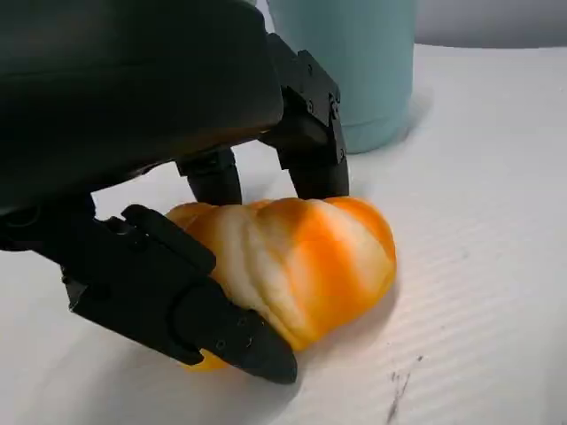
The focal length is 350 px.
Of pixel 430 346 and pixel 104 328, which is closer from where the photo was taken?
pixel 430 346

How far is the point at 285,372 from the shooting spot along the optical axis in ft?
0.359

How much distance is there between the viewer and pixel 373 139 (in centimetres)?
20.4

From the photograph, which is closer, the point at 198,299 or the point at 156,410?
the point at 198,299

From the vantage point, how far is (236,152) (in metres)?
0.238

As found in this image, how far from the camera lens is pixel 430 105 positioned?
0.233m

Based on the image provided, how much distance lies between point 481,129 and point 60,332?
0.812 ft

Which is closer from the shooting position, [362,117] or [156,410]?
[156,410]

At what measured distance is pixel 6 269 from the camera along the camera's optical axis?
200 mm

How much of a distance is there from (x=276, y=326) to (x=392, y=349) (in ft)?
0.151

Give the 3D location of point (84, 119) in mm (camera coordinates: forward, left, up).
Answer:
(54, 32, 15)

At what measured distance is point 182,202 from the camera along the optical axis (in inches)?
8.55

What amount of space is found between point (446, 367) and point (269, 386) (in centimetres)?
6.1

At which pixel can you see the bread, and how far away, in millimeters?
[292, 260], 113 millimeters

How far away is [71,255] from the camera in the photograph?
0.071 m

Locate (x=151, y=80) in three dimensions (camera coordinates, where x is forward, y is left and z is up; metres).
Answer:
(0.061, 0.024, 0.024)

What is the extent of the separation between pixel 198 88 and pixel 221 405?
0.109 m

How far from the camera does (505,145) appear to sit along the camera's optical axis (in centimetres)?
19.0
